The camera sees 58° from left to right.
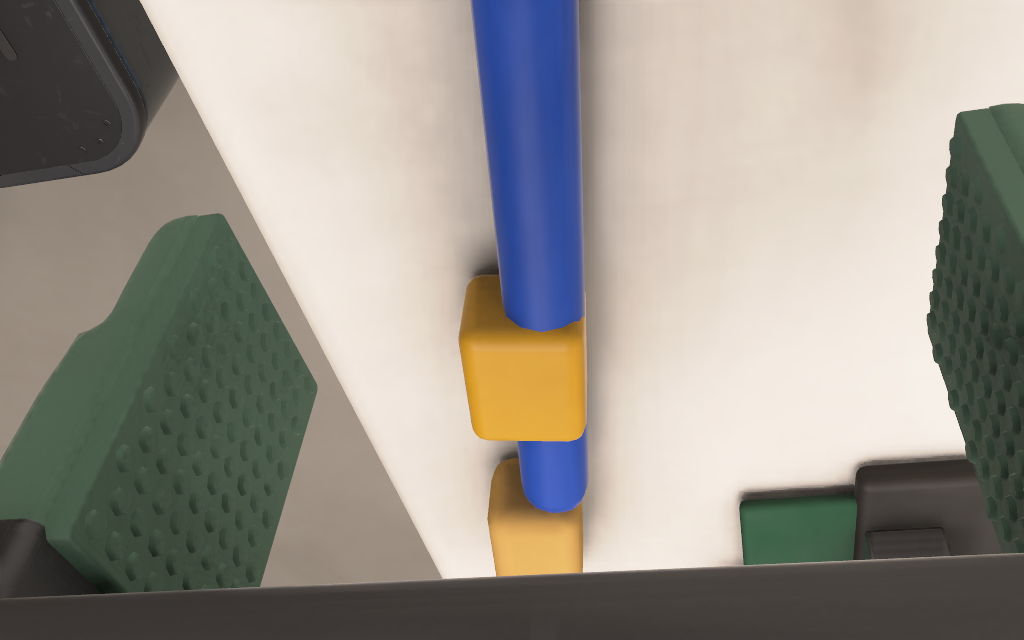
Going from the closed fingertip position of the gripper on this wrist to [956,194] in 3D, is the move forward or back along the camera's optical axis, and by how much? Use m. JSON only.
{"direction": "back", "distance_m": 0.019}

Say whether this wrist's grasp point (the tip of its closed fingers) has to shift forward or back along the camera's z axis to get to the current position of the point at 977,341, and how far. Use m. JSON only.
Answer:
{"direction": "back", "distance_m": 0.023}

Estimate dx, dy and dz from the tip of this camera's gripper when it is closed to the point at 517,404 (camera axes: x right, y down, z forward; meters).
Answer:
(-0.009, 0.025, 0.066)

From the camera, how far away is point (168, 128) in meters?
1.052

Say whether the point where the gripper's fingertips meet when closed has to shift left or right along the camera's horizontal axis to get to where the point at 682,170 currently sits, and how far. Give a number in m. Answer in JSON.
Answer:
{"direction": "right", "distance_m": 0.023}

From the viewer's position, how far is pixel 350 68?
167 mm

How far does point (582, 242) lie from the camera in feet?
0.580

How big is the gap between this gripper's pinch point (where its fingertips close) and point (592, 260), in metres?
0.065

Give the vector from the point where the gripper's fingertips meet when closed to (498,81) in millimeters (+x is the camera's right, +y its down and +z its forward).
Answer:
(-12, -31, 16)

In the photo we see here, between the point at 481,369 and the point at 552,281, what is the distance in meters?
0.027

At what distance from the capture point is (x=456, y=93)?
0.169 m

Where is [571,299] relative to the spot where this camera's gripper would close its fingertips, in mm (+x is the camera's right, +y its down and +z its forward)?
(2, 3, 50)

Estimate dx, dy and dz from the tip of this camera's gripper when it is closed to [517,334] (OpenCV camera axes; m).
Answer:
(-0.009, 0.010, 0.054)

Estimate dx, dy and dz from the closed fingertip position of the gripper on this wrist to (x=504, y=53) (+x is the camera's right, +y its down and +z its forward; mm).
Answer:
(-11, -35, 12)

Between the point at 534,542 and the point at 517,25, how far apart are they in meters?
0.137

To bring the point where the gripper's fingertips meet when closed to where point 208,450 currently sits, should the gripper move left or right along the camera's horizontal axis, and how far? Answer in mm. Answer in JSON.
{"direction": "left", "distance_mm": 49}

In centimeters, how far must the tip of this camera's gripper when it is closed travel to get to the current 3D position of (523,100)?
3.4

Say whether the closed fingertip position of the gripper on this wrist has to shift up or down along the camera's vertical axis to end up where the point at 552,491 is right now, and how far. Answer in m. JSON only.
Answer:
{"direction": "down", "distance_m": 0.048}

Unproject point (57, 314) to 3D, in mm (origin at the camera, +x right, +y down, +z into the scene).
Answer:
(-638, -8, 1289)
